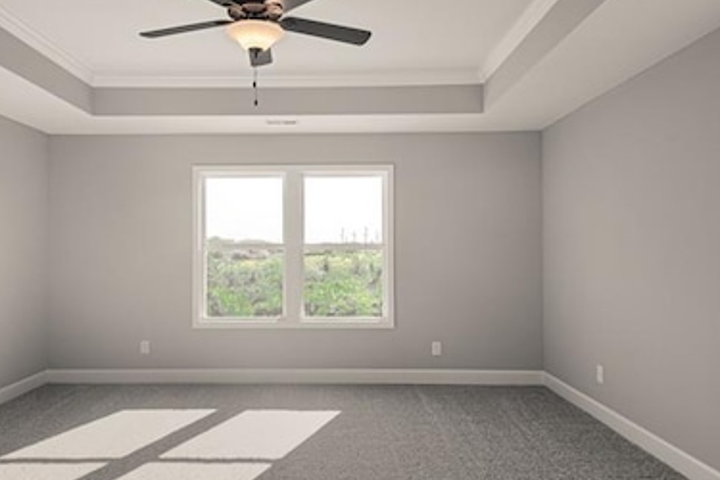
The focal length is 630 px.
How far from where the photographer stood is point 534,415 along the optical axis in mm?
4699

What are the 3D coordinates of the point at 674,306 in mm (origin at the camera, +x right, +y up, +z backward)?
(1724, -369, -3681)

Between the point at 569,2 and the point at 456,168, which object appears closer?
the point at 569,2

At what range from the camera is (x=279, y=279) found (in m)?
5.82

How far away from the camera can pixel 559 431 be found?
4316mm

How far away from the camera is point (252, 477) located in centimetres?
333

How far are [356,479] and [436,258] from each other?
8.98 feet

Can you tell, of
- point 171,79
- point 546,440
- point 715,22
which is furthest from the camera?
point 171,79

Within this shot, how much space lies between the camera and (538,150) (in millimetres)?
5770

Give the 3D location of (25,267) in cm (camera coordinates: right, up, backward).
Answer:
(-286, -24, -511)

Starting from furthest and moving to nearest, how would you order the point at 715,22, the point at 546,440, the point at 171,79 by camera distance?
the point at 171,79
the point at 546,440
the point at 715,22

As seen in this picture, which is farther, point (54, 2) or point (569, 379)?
point (569, 379)

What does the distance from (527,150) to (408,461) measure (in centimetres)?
319

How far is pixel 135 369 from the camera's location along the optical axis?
5.52m

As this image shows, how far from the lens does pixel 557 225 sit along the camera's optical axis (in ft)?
17.8

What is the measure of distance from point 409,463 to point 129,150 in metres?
3.70

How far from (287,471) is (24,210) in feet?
10.9

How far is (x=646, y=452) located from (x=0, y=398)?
4.57m

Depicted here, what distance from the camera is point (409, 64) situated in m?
4.79

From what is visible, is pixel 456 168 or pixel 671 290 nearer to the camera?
pixel 671 290

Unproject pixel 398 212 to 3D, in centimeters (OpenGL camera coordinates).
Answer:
(33, 25, -574)

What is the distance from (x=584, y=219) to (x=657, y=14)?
81.2 inches

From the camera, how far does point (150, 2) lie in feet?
11.2
